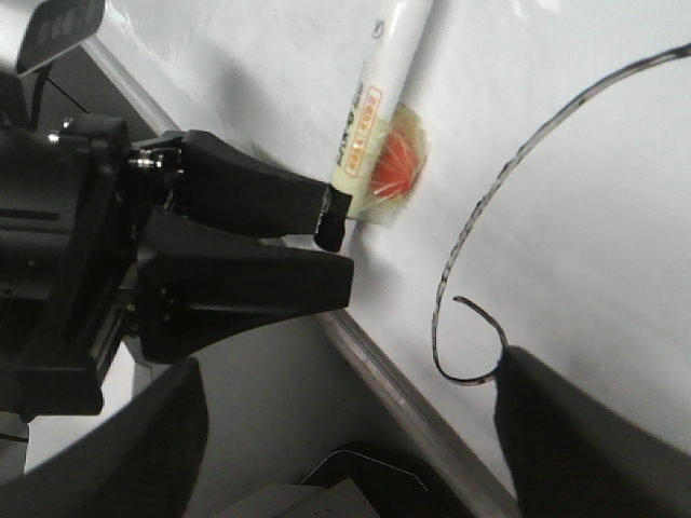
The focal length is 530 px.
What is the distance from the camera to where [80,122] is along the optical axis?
0.18 metres

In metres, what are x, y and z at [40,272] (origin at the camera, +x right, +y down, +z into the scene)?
(-0.097, 0.008, 0.168)

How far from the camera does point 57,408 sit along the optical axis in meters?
0.14

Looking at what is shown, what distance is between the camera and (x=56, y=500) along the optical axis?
0.214ft

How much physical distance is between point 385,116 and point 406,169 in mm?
23

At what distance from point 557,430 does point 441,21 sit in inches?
5.72

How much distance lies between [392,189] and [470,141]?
0.121 ft

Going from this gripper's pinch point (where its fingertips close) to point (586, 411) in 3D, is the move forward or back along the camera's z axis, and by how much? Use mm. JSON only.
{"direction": "back", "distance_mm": 32}

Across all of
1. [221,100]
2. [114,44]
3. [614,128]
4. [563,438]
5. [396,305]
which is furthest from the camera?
[114,44]

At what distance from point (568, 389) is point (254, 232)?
13.9cm

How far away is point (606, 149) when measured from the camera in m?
0.15

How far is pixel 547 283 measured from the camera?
0.18m

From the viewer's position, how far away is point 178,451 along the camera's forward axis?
0.10m

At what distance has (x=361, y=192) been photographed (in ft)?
0.67

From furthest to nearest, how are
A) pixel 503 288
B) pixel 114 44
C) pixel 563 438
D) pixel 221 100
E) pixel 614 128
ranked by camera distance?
pixel 114 44, pixel 221 100, pixel 503 288, pixel 614 128, pixel 563 438

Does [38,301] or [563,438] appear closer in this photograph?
[563,438]

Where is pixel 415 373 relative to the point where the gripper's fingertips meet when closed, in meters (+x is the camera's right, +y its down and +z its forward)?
(0.028, 0.024, 0.118)

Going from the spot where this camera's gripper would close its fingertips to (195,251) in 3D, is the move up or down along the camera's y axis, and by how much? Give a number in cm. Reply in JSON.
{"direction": "up", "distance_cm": 3.0}

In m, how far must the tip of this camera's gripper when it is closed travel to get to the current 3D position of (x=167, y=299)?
0.09

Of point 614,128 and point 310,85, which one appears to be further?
point 310,85

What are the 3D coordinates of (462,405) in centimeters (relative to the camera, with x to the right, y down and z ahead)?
(4.6, 6.5, 21.8)

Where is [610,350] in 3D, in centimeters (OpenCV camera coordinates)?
(8.1, 3.2, 16.6)

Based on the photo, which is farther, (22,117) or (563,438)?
(22,117)

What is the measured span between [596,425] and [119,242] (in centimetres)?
14.6

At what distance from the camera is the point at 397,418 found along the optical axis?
240mm

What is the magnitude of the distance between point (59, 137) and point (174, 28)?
19.1 cm

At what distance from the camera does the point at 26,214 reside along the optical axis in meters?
0.16
